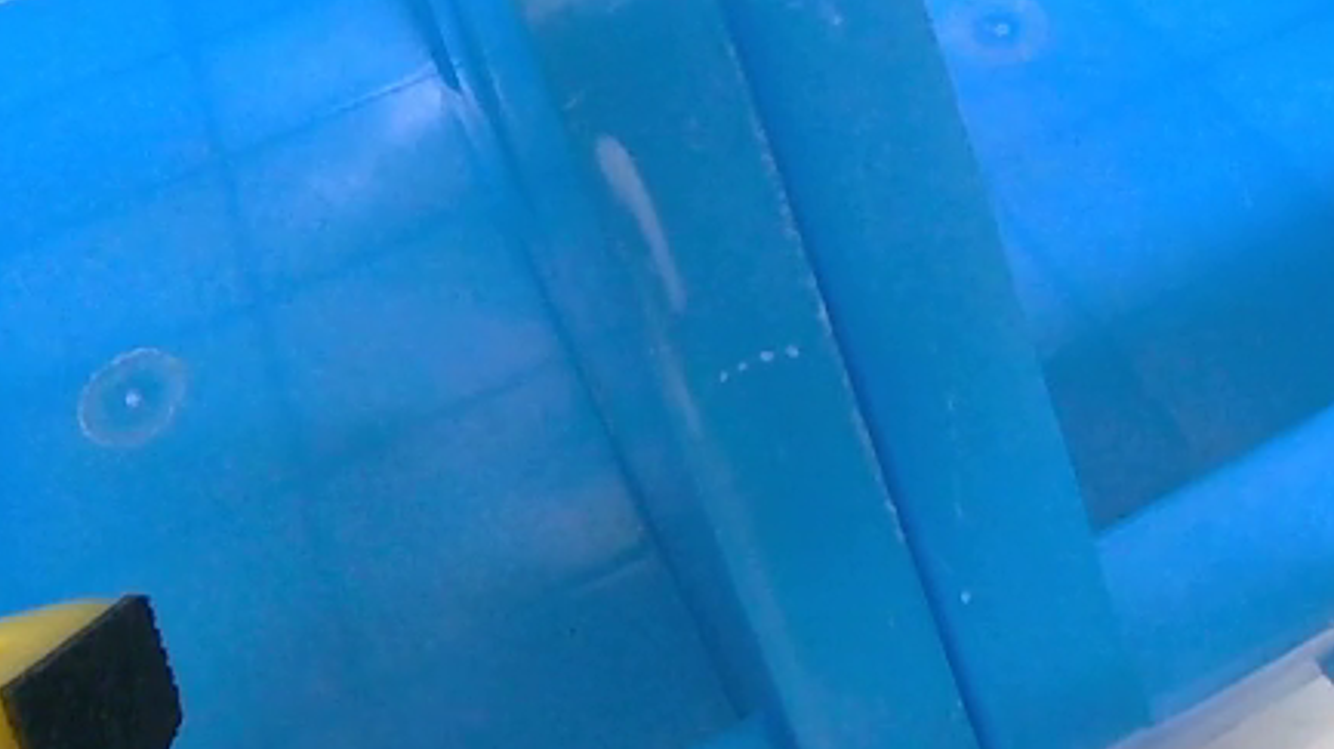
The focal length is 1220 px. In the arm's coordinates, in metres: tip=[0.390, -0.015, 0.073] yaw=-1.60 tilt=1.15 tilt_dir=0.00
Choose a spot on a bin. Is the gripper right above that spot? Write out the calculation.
Bin: pixel (787, 238)
Spot straight below the gripper: (758, 659)
Error right in the image ≈ 0.006 m
Error up in the image ≈ 0.010 m
Image right, in the arm's axes = (cos(yaw), sin(yaw)) = (cos(-1.60), sin(-1.60)) = (-0.029, -1.000)
Image up, in the arm's axes = (-sin(yaw), cos(yaw)) = (1.000, -0.029)
Move = error right * image right + error up * image up = 0.006 * (-0.029, -1.000) + 0.010 * (1.000, -0.029) = (0.010, -0.006) m
New position = tip + move = (0.390, -0.015) + (0.010, -0.006) = (0.400, -0.021) m
Distance to move = sqrt(0.010^2 + (-0.006)^2) = 0.012 m
Lined up (within 0.02 m)? 0.012 < 0.02, so yes
